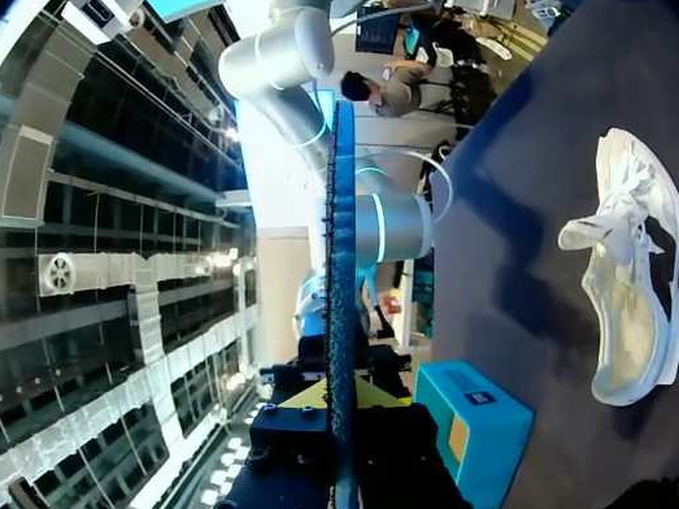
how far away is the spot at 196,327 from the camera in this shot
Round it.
5.8 metres
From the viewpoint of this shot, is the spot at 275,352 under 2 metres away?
No
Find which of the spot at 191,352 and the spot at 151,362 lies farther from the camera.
The spot at 191,352
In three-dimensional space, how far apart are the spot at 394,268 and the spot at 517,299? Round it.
1.5 metres
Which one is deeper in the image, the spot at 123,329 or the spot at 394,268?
The spot at 123,329
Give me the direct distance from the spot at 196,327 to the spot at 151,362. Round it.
1.8 metres
